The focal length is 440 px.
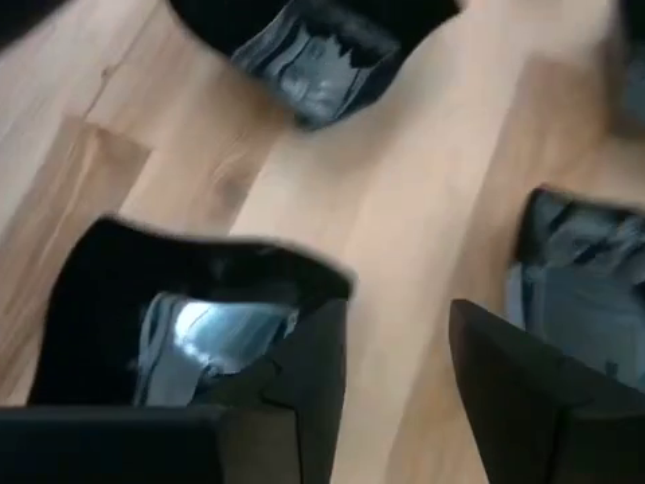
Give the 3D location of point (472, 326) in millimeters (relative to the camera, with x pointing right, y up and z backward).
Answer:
(31, -17, -87)

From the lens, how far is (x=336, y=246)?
0.174 m

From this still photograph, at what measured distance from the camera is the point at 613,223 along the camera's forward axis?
14.4cm

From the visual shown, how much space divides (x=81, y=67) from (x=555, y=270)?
0.206 meters

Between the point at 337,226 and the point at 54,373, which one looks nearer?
the point at 54,373

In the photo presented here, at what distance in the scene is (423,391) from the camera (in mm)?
160

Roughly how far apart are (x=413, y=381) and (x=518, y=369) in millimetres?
98

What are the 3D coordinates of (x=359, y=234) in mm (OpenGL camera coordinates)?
(15, 3, -175)

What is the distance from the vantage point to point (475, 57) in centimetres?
19.6

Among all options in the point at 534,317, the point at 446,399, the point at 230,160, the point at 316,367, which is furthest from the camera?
the point at 230,160

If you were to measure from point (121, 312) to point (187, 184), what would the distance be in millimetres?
57

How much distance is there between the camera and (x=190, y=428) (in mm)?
36

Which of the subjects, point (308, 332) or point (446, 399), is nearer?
point (308, 332)

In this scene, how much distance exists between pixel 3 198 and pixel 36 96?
4.5 cm

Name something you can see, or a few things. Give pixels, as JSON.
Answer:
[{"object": "wavy-rimmed plate", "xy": [171, 323]}]

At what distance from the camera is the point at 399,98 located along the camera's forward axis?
0.191 meters

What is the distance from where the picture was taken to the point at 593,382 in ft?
0.202

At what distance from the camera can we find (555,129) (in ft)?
0.612
